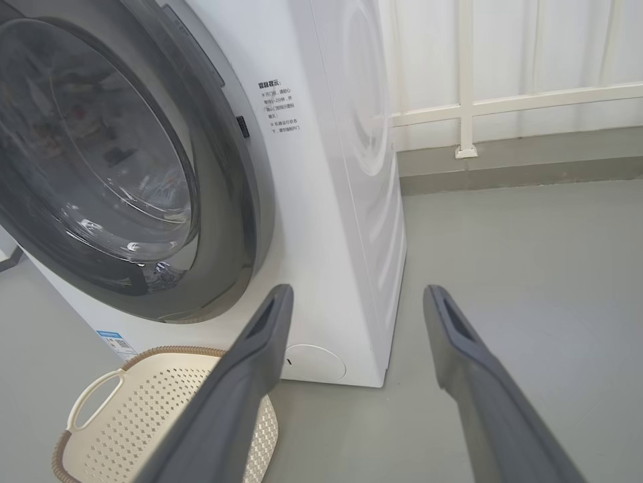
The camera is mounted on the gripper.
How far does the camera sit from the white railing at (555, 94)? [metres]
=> 0.825 metres.
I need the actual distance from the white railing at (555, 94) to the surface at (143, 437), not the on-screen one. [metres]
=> 1.215 metres.
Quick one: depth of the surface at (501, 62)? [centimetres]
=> 84.3 centimetres.
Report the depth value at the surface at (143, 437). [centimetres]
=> 54.7 centimetres.
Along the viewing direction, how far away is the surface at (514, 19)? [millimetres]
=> 783 millimetres.
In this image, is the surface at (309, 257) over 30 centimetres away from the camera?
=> Yes.
